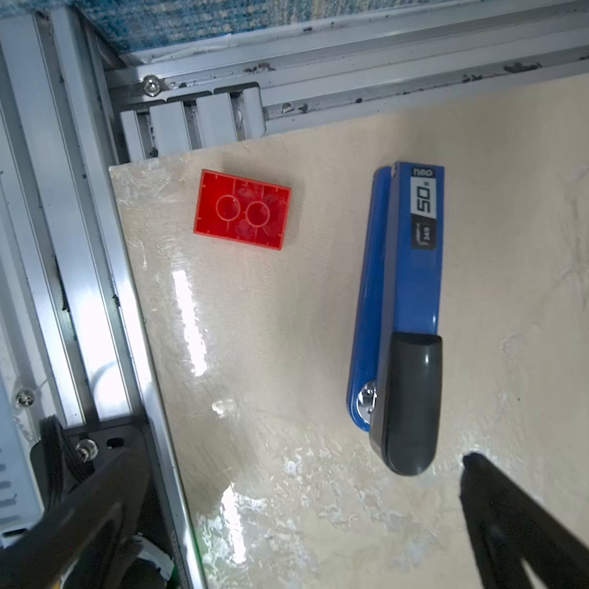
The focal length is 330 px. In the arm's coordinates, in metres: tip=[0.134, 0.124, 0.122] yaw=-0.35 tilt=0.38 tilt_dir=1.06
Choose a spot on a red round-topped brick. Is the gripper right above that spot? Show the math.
Red round-topped brick: pixel (242, 205)
Spot straight below the gripper: (285, 353)
Gap right in the picture: about -0.023 m
Gap up in the picture: about 0.083 m
Picture right, in the arm's axes = (cos(yaw), sin(yaw)) = (cos(-0.35), sin(-0.35)) = (0.939, -0.343)
Picture up, in the arm's axes = (-sin(yaw), cos(yaw)) = (0.343, 0.939)
Move = gap right * picture right + gap up * picture up = -0.023 * (0.939, -0.343) + 0.083 * (0.343, 0.939) = (0.007, 0.086) m
New position = tip + move = (0.134, 0.124) + (0.007, 0.086) = (0.141, 0.210) m
Distance to move = sqrt(0.007^2 + 0.086^2) = 0.086 m
Lined up (within 0.02 m)? 0.086 >= 0.02, so no
